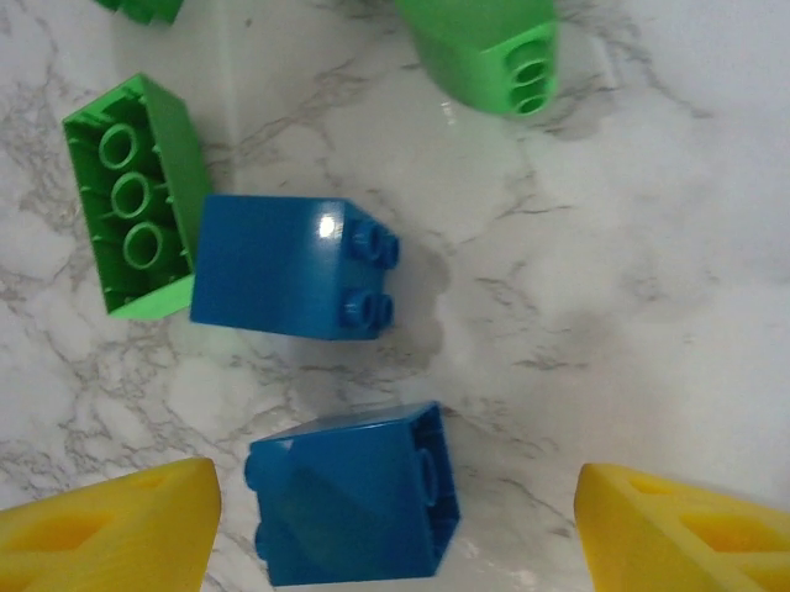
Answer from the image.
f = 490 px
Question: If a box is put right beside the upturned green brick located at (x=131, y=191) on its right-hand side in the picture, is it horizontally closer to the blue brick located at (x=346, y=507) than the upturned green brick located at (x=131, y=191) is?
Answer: Yes

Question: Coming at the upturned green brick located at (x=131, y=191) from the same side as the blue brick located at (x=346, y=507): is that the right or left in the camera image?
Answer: Right

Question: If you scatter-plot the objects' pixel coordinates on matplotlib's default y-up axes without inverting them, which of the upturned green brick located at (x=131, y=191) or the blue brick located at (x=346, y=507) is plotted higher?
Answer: The blue brick

